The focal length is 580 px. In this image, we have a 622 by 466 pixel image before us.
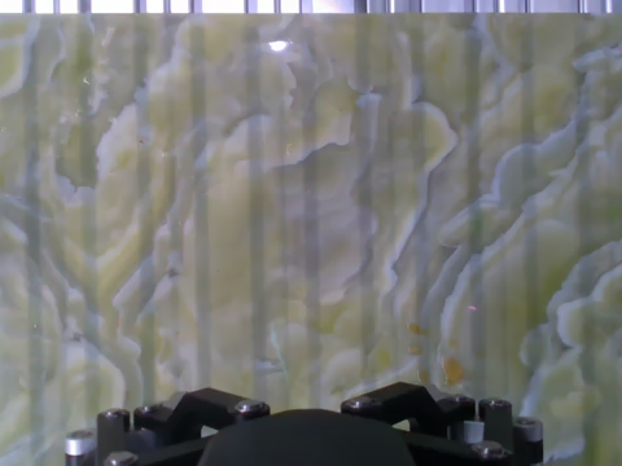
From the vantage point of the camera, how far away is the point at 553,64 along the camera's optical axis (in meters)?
0.423

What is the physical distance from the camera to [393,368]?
16.67 inches

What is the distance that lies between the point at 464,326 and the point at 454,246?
0.059m

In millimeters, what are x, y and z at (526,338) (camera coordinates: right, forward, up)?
(156, 425, -76)

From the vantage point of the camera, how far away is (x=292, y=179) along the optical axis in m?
0.422

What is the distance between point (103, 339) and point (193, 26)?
23.3cm

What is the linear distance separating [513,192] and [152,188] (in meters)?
0.261

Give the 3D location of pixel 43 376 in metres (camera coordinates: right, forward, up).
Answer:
(-0.190, 0.420, -0.101)

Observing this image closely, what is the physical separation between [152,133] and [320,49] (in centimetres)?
13.5

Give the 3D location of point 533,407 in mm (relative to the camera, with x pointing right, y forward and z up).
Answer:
(161, 425, -126)

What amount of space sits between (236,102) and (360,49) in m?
0.098

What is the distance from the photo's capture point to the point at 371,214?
423 millimetres

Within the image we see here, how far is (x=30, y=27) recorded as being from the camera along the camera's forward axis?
419 mm

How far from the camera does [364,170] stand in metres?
0.422

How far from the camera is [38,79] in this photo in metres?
0.419

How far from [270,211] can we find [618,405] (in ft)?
0.950

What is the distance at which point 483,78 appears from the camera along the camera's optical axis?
423 millimetres

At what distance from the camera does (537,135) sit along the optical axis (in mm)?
423
